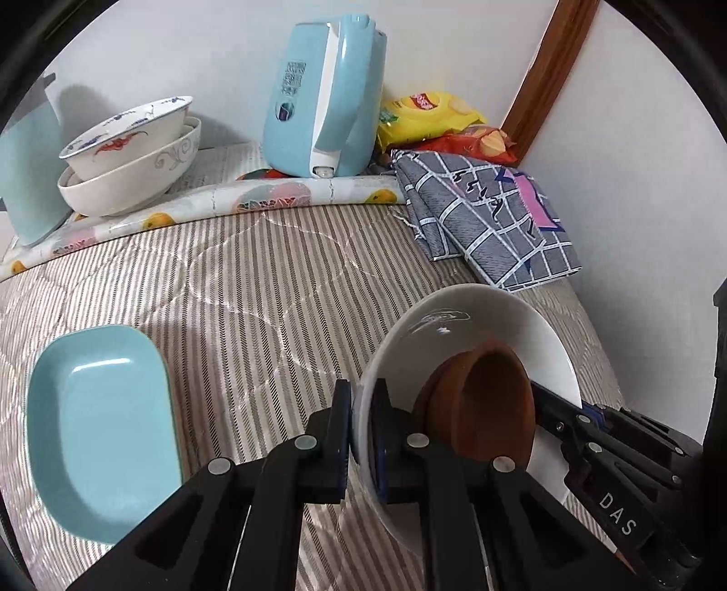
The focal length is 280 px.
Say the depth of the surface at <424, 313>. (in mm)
111mm

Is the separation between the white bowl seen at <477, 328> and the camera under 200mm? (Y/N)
Y

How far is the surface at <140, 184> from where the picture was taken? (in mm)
186mm

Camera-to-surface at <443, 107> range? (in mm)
317mm

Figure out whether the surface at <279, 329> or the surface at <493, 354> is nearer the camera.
The surface at <493, 354>

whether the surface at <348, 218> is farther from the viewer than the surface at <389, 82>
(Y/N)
N

